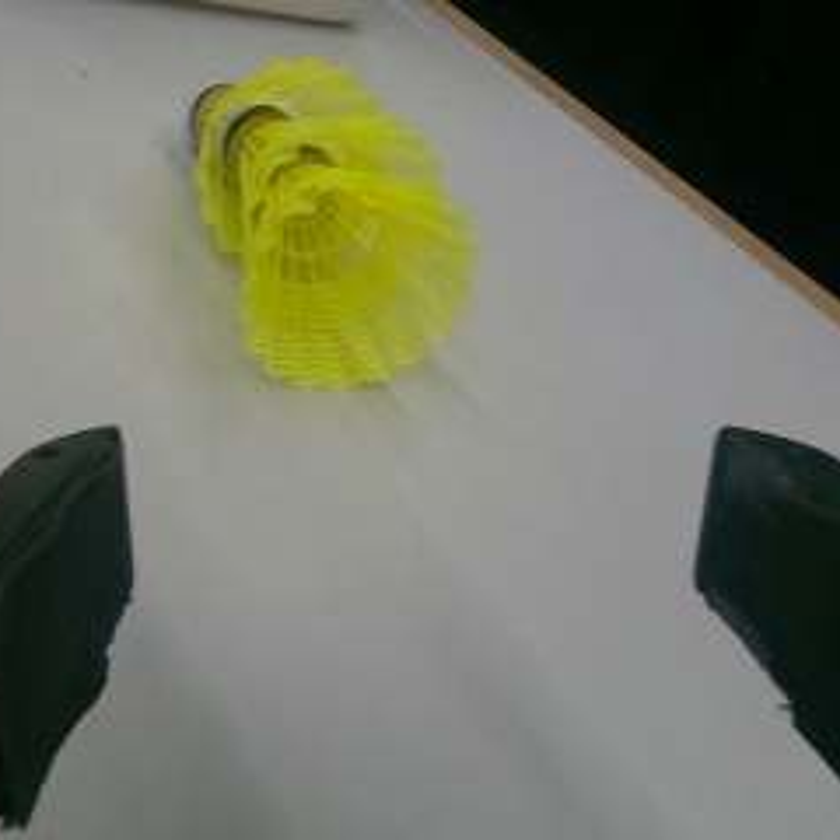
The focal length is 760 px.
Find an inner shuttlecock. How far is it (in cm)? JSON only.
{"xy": [341, 225], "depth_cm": 21.8}
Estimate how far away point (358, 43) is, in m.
0.42
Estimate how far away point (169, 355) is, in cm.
20.3
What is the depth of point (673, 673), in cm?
18.9
